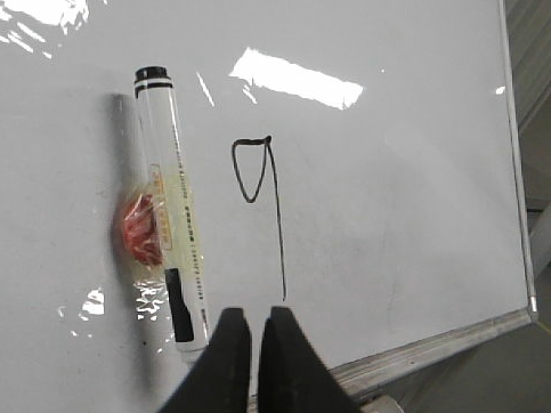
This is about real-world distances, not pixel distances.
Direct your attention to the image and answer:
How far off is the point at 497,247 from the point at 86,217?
1.622 feet

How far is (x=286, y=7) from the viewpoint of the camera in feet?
1.112

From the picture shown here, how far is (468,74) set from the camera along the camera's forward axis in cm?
57.4

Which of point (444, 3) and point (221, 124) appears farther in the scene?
point (444, 3)

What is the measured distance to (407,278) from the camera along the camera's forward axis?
439mm

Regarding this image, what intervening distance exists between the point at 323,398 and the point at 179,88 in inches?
8.23

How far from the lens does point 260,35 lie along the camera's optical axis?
316 millimetres

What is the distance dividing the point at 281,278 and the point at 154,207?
0.110 meters

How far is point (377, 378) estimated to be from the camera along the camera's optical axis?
379 millimetres

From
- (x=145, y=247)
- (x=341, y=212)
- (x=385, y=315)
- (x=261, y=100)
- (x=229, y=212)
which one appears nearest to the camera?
(x=145, y=247)

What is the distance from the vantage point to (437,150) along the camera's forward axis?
0.504 metres

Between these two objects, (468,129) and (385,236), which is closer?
(385,236)

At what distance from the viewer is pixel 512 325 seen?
62.1 cm

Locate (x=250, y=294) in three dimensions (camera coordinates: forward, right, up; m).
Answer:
(0.294, -0.013, -0.046)

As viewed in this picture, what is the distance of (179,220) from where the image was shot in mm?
227

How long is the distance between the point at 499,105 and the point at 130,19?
51.0 centimetres

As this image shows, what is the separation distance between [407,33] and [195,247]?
32.4 cm

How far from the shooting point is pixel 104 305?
227mm

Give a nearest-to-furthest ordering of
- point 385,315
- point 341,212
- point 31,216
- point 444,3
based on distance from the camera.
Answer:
point 31,216 < point 341,212 < point 385,315 < point 444,3

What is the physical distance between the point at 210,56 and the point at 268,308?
13.6 centimetres

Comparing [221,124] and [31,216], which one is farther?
[221,124]

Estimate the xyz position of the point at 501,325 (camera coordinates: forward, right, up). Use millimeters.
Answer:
(594, 232, -122)

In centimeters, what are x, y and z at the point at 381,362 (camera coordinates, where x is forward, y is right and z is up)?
(39.4, 7.3, -10.7)
